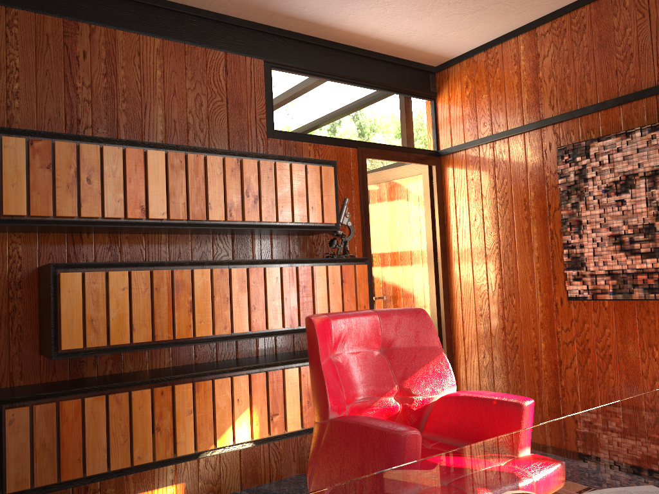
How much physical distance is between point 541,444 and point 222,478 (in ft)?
6.53

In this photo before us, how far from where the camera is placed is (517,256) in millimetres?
3537

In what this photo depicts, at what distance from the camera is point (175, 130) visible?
2963mm

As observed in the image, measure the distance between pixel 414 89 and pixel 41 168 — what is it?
255 cm

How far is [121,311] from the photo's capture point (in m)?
2.43

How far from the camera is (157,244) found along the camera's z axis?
113 inches

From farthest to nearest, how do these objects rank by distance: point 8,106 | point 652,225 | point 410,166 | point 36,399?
point 410,166, point 652,225, point 8,106, point 36,399

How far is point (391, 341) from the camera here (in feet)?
7.41

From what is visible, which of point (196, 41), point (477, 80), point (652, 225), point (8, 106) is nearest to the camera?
point (8, 106)

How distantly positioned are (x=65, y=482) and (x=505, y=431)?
1.72 meters

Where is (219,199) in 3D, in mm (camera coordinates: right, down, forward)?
(-528, -229, 2729)

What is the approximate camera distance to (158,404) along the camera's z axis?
249 cm

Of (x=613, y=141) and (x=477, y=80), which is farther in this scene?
(x=477, y=80)

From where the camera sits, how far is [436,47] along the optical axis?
12.3 feet

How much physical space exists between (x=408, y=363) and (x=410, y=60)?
2.47m

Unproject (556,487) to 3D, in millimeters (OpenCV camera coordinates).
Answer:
(461, 487, 1157)

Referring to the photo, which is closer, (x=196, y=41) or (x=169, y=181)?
(x=169, y=181)

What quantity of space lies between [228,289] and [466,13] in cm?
207

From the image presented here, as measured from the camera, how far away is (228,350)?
304 cm

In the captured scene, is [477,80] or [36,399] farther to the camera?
[477,80]

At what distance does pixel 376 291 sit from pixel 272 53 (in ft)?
6.45

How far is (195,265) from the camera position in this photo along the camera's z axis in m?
2.67

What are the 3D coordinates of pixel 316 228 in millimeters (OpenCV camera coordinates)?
(-71, -102, 3061)
